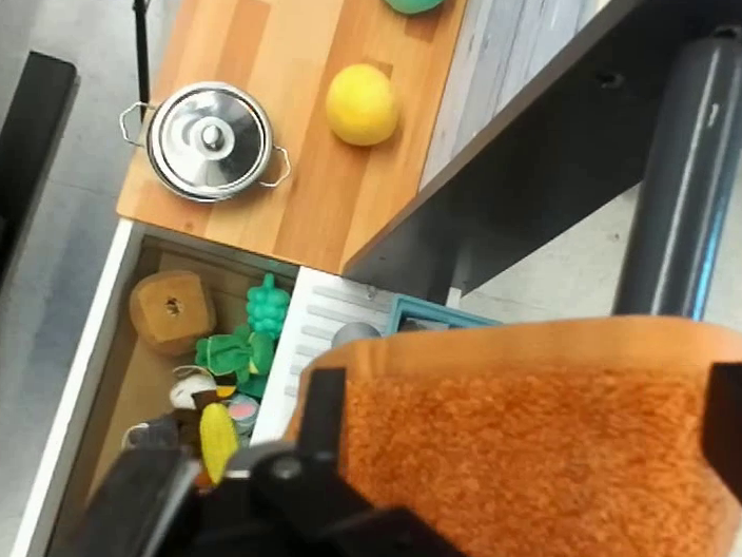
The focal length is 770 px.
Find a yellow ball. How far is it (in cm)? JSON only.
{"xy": [360, 106], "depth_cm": 63.2}
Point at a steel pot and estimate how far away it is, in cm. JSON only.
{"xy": [211, 146], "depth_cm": 62.5}
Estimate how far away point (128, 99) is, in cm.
120.3
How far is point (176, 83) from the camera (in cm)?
65.2
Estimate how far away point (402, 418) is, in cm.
20.8
